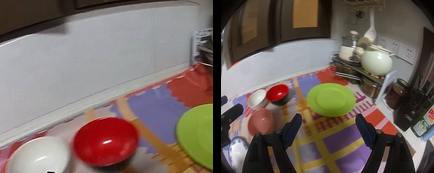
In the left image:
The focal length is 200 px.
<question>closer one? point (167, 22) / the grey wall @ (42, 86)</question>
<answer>The grey wall @ (42, 86)</answer>
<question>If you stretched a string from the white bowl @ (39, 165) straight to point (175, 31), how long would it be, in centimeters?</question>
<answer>48.2 centimeters</answer>
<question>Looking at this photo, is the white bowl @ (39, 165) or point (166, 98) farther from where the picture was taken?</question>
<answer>Point (166, 98)</answer>
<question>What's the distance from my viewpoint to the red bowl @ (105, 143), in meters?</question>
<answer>0.381 meters</answer>
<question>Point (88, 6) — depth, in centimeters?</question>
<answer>46.5 centimeters</answer>
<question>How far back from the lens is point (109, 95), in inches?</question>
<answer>19.8 inches</answer>
